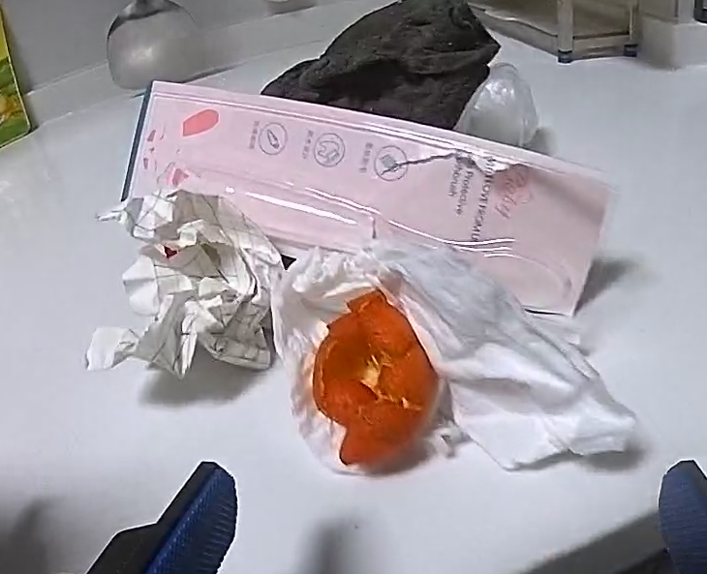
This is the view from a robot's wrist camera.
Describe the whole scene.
A small pile of items that look like rubbish sits on a white surface, including a crumpled sheet of lined paper, an orange peel on white tissue, and a pink package with a clear plastic front. Behind them is a dark, crumpled cloth-like item next to something translucent. Two blue and black gripper fingers show at the bottom edge.
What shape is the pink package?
It is a long, flat rectangle.
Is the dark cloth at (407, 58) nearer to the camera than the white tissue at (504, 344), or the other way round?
the white tissue
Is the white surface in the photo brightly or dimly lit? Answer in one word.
Brightly
